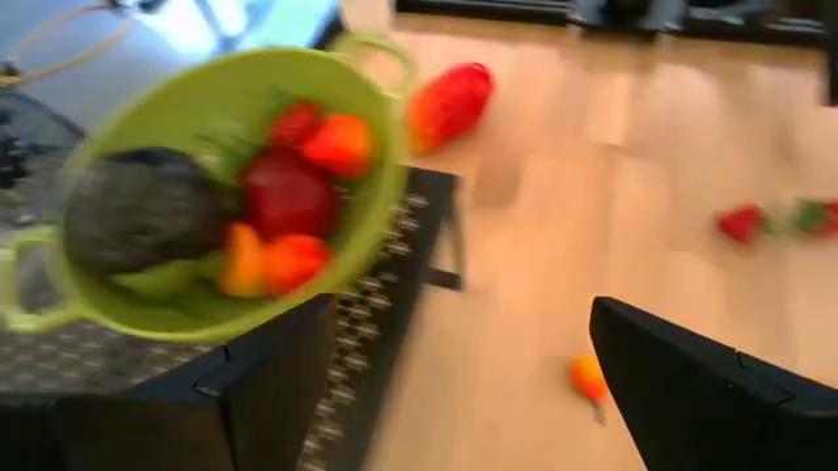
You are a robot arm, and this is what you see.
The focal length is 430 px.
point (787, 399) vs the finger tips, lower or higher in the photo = lower
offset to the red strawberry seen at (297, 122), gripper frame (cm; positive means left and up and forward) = [7, 4, 12]
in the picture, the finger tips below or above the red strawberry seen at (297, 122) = below
